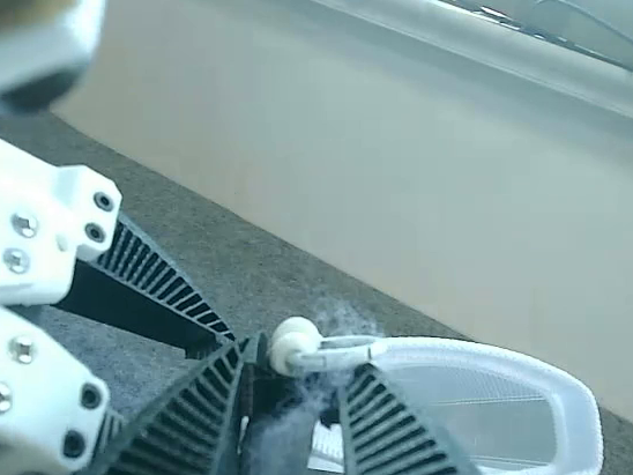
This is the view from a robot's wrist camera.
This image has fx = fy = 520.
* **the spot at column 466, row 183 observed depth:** 472 millimeters
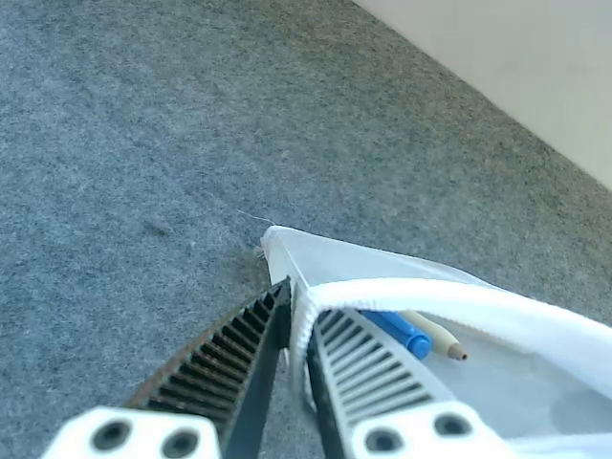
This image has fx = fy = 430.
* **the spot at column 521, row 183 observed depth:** 438 millimeters
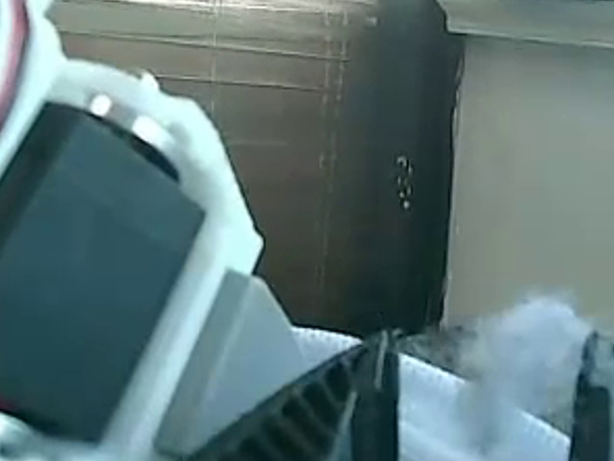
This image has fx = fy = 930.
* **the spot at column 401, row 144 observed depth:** 699 millimeters
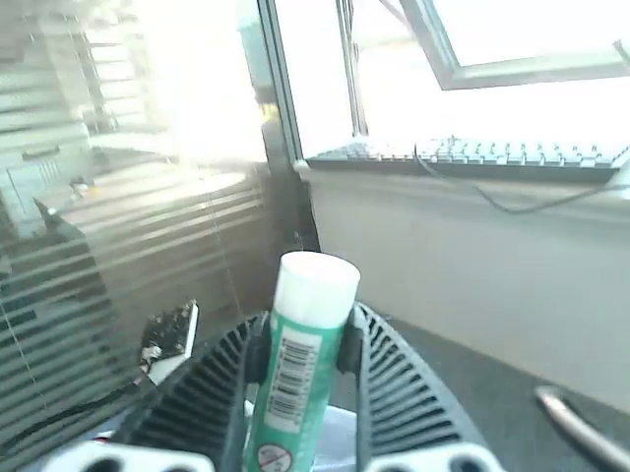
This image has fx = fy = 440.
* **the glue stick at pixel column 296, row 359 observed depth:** 119 millimeters
